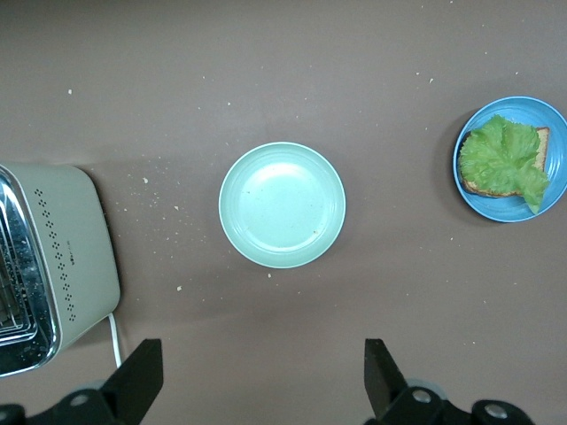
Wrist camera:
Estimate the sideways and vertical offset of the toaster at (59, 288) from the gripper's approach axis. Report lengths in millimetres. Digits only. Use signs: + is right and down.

[-259, 44]

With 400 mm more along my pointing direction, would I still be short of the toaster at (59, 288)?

No

